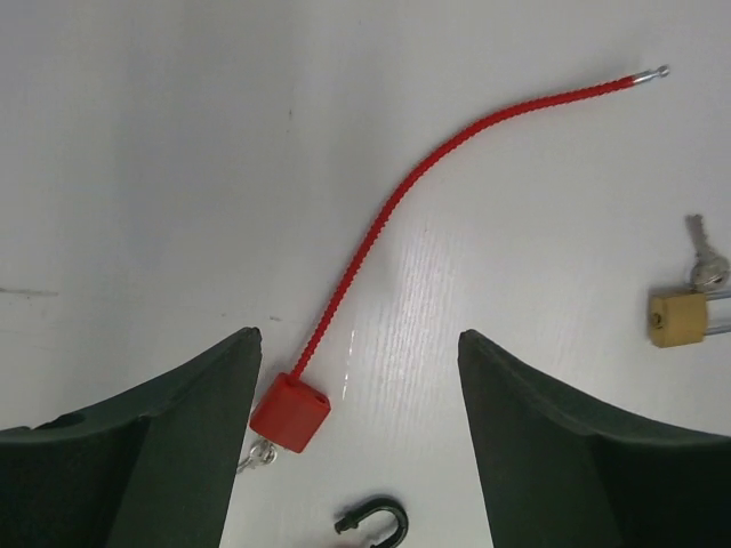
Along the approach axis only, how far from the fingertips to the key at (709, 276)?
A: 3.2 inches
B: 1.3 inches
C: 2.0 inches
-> A
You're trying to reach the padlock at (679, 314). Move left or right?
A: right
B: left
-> A
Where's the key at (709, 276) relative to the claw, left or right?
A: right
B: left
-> A
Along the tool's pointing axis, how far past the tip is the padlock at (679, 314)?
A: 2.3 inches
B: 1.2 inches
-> A
